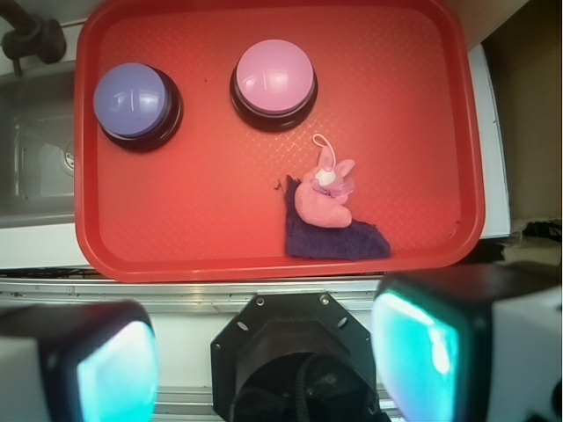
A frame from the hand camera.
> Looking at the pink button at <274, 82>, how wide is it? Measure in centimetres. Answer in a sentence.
The pink button at <274, 82> measures 7.4cm across.
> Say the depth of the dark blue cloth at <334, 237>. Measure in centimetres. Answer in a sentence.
The dark blue cloth at <334, 237> sits 27.4cm from the camera.
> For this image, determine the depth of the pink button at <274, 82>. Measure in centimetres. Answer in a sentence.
The distance between the lens and the pink button at <274, 82> is 26.4cm.
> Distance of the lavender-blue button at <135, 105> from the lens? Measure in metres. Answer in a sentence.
The z-distance from the camera to the lavender-blue button at <135, 105> is 0.261m.
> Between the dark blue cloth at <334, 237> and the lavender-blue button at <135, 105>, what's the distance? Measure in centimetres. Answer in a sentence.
Going straight from the dark blue cloth at <334, 237> to the lavender-blue button at <135, 105> covers 22.2cm.
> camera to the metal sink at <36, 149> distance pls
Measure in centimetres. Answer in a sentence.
The distance from the camera to the metal sink at <36, 149> is 29.0cm.
